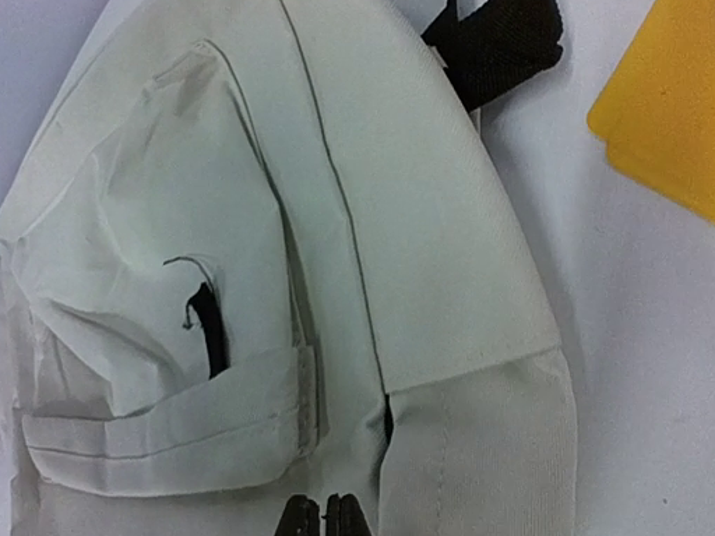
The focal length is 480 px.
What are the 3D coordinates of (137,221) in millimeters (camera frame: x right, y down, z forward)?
(-114, -24, 231)

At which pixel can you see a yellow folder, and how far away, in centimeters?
(691,116), 13.4 centimeters

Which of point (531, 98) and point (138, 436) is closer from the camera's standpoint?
point (531, 98)

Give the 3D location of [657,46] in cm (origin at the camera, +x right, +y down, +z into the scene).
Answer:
(11.5, -8.3, 14.5)

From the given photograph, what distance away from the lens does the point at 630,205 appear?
0.14 m

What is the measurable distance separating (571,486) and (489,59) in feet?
0.48

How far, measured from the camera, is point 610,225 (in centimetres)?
14.2

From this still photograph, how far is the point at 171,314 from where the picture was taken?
0.685 ft

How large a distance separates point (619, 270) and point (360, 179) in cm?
9.0

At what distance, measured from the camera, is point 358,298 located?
6.32 inches

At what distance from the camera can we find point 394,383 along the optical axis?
0.475 ft

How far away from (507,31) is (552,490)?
156mm

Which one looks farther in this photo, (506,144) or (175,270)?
(175,270)

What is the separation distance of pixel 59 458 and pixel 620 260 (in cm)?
29.7

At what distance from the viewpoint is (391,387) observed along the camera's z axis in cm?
14.5

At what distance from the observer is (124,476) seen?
20.2 centimetres

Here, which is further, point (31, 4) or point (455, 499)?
point (31, 4)

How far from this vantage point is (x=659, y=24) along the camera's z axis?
0.480 ft
